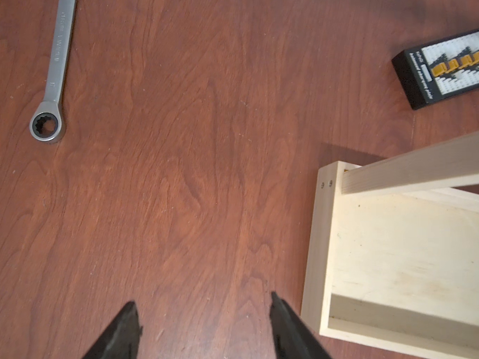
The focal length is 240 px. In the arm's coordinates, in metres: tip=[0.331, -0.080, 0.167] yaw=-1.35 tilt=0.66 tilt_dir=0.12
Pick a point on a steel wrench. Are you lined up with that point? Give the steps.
Steel wrench: at (57, 50)
Where the gripper would land if lowered straight down: (196, 255)
Error right in the image ≈ -0.160 m
Error up in the image ≈ 0.212 m
Image right, in the arm's axes = (cos(yaw), sin(yaw)) = (cos(-1.35), sin(-1.35)) = (0.219, -0.976)
Image up, in the arm's axes = (-sin(yaw), cos(yaw)) = (0.976, 0.219)
Move = error right × image right + error up × image up = -0.160 × (0.219, -0.976) + 0.212 × (0.976, 0.219) = (0.172, 0.203) m
Target = tip + move = (0.331, -0.080) + (0.172, 0.203) = (0.503, 0.123) m
Distance to move = √(0.172² + 0.203²) = 0.266 m
Lined up (within 0.02 m)? 0.266 ≥ 0.02, so no
